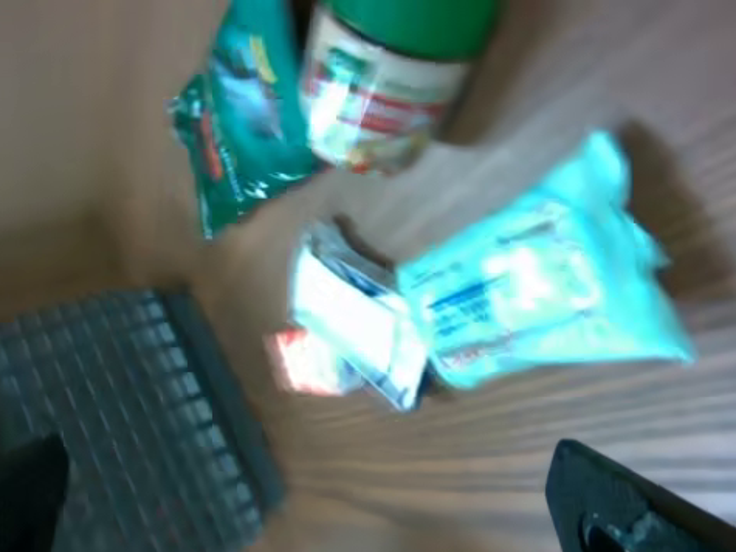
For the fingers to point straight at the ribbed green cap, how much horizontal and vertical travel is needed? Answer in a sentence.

To point right at the ribbed green cap, I need to shift 5 cm right and 8 cm up.

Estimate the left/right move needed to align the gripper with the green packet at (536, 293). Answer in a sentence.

Lining my fingers up with the green packet at (536, 293) takes a sideways move of 9 cm right.

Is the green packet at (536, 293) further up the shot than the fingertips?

Yes.

